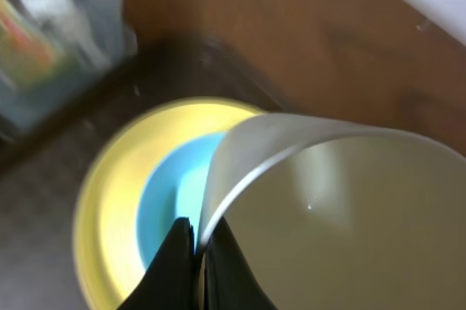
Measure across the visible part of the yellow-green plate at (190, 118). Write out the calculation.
True span ≈ 15.7 cm
Edge pixels: (77, 276), (205, 98)
Span in the image = sqrt((205 - 77)^2 + (276 - 98)^2) = 219 px
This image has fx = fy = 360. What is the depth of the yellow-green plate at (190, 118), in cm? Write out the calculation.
Depth = focal length * true span / span in the image = 360 * 15.7 / 219 = 25.8 cm
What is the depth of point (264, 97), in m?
0.31
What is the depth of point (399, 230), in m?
0.12
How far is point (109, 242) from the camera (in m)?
0.26
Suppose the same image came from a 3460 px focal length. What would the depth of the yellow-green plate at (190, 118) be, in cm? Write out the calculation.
Depth = focal length * true span / span in the image = 3460 * 15.7 / 219 = 248.0 cm
